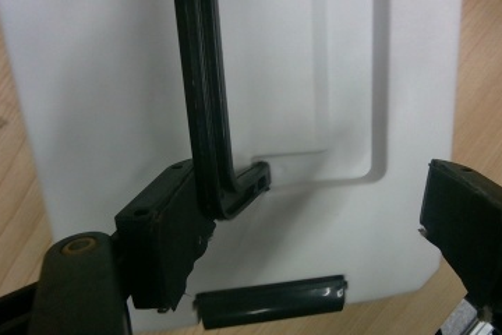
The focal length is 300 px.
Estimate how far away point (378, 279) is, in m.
0.155
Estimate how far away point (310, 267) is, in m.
0.149
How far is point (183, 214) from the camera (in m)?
0.076
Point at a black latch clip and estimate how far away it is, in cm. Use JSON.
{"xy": [272, 299], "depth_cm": 14.5}
